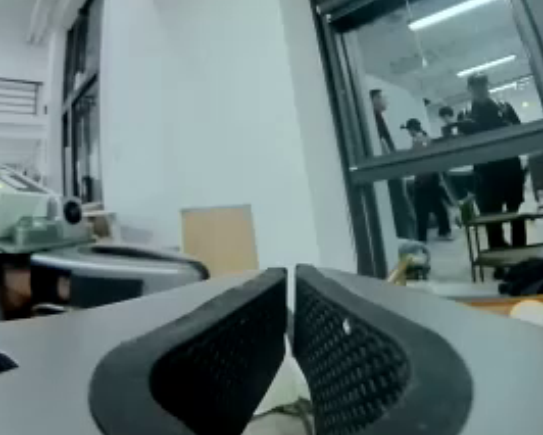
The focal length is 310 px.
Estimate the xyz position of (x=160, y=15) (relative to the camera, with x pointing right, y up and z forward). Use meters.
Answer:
(-0.796, 1.331, 1.742)

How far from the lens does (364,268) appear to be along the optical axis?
4.553ft

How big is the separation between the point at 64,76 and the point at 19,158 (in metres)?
1.71

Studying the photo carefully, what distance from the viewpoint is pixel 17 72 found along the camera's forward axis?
441.9 centimetres

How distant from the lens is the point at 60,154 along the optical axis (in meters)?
4.84

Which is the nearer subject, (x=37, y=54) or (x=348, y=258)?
(x=348, y=258)

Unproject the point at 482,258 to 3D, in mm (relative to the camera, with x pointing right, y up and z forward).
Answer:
(1103, -274, 1498)

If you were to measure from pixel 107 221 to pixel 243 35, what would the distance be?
204.4cm

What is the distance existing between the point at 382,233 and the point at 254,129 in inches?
32.29

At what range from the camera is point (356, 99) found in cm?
132.6

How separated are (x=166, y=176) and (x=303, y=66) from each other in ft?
3.68

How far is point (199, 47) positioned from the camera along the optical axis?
1486mm

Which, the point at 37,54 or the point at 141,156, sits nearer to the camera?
the point at 141,156

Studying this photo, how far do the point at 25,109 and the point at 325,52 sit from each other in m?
6.02

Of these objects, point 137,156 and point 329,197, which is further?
point 137,156

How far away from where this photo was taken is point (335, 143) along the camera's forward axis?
1.29m

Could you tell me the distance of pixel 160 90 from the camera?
1820mm

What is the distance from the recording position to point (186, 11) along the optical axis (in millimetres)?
1534

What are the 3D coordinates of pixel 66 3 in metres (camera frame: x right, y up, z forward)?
(-3.507, 3.252, 3.742)

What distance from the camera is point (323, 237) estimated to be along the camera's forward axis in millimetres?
1196

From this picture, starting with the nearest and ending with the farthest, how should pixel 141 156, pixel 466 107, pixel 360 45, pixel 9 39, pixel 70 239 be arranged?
pixel 70 239 → pixel 466 107 → pixel 360 45 → pixel 141 156 → pixel 9 39

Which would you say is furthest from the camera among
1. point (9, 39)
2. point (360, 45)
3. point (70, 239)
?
point (9, 39)

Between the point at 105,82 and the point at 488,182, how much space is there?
10.139 feet
